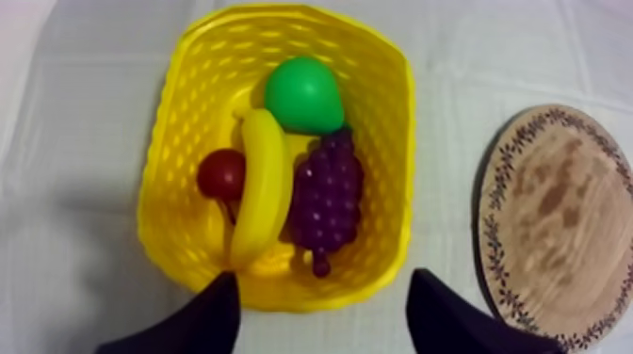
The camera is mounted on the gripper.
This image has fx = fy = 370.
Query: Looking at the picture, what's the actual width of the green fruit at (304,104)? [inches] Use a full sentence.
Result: A grasp on the green fruit at (304,104) requires a jaw opening of about 2.6 in.
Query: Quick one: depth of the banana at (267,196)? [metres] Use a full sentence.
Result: From the lens, the banana at (267,196) is about 0.286 m away.
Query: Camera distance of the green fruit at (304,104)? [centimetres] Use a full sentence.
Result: The z-distance from the camera to the green fruit at (304,104) is 31.0 cm.
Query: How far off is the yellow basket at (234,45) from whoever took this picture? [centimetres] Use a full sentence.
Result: In this image, the depth of the yellow basket at (234,45) is roughly 29.9 cm.
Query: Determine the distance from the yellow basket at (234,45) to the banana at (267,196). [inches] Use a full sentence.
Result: Taking depth into account, the yellow basket at (234,45) and the banana at (267,196) are 5.3 in apart.
